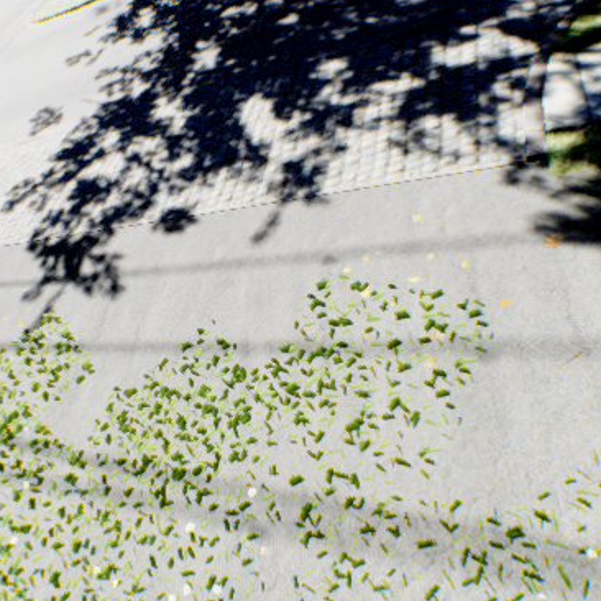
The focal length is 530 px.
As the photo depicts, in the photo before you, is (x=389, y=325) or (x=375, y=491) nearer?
(x=375, y=491)

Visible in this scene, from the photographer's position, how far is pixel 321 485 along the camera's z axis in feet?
12.9

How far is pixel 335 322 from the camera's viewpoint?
15.8 feet

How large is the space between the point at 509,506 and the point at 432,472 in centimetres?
49

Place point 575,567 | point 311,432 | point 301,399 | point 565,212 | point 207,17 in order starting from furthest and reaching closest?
1. point 207,17
2. point 565,212
3. point 301,399
4. point 311,432
5. point 575,567

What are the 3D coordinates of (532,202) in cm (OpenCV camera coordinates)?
(202, -87, 511)

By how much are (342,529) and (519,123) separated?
4.40 metres

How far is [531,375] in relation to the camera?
406 centimetres

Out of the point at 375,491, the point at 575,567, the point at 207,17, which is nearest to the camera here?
the point at 575,567

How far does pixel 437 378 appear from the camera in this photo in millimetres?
4244

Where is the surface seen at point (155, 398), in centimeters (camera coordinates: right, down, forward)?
(-143, 95, 495)

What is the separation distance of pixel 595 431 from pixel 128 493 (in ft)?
11.4

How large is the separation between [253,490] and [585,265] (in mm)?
3110

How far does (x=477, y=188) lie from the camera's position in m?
5.45

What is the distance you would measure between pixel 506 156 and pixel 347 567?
4.13m

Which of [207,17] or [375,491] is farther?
[207,17]

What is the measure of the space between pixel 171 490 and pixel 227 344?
4.76 ft

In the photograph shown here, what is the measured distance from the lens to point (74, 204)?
8.03m

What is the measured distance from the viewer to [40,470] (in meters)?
4.75

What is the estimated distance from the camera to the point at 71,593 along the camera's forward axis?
12.8ft

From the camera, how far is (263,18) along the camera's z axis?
10.3m

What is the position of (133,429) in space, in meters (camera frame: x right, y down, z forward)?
(-1.57, 1.21, 4.73)

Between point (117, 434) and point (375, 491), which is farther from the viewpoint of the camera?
point (117, 434)
